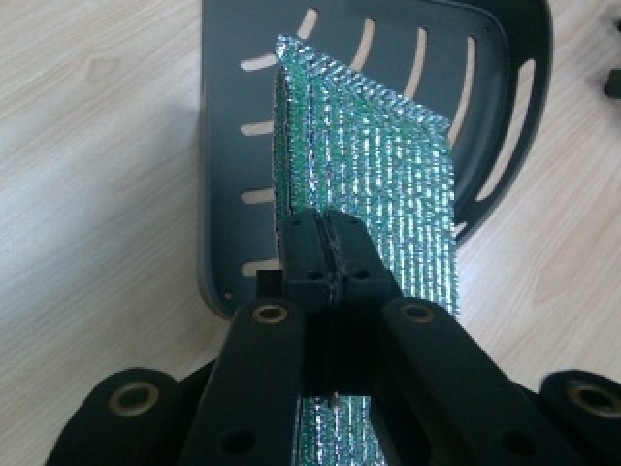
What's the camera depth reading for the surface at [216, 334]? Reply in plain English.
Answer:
The surface at [216, 334] lies at roughly 0.220 meters from the camera.
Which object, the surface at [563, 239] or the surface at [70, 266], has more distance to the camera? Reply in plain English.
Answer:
Comparing the surface at [70, 266] and the surface at [563, 239], the more distant object is the surface at [563, 239].
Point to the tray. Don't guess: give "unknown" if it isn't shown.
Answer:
[509, 59]
